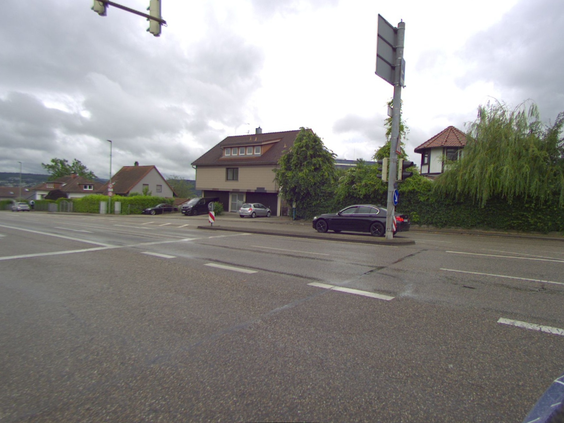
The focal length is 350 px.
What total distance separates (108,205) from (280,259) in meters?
41.7

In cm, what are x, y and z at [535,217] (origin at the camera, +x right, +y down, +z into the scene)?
(1426, 32, 1962)

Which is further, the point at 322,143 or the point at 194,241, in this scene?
the point at 322,143

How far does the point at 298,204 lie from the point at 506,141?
15831 mm

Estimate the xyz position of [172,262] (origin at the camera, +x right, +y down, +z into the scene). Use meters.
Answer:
(-2.63, 1.19, 8.44)

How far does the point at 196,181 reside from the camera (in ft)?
150

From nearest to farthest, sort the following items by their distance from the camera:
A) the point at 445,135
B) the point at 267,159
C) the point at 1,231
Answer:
the point at 1,231
the point at 445,135
the point at 267,159

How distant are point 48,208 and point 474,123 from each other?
61.8 m

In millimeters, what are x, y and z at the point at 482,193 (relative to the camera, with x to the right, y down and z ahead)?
(11388, -992, 19833)

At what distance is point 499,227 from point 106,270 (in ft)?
72.0

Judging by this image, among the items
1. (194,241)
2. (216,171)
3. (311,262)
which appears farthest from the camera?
(216,171)

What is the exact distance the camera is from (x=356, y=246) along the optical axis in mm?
11448

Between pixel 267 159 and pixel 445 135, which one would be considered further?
pixel 267 159

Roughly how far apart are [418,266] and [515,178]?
1497 centimetres

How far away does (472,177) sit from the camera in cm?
2081

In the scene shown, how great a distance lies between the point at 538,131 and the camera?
2097 cm

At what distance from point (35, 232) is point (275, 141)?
2876 centimetres

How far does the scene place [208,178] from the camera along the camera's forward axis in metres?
44.2

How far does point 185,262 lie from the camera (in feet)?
28.1

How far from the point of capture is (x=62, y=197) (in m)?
62.1

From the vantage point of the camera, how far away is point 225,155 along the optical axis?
143ft

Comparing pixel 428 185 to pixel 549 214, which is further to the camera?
pixel 428 185

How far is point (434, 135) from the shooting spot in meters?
30.0
